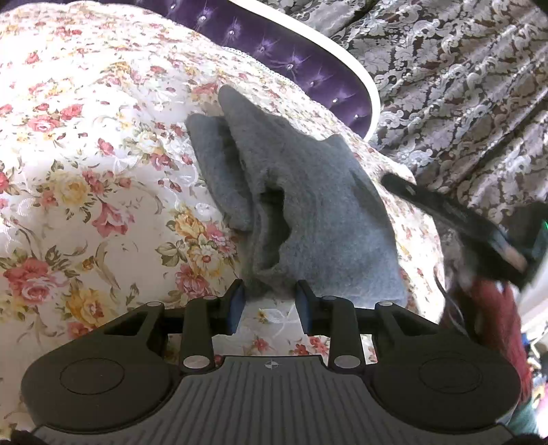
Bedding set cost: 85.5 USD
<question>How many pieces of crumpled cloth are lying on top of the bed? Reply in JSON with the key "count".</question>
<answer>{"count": 1}</answer>
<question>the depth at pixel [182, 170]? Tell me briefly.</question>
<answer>Pixel [182, 170] has a depth from the camera of 18.5 centimetres.</answer>
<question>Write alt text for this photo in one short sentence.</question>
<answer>A crumpled grey cloth lies on a floral bedspread in front of a black gripper.</answer>
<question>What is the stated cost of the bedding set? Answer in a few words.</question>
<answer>85.5 USD</answer>
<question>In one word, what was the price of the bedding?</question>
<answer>Unknown</answer>
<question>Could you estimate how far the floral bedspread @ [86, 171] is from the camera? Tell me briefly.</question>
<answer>The camera sees the floral bedspread @ [86, 171] at a depth of 12.6 centimetres.</answer>
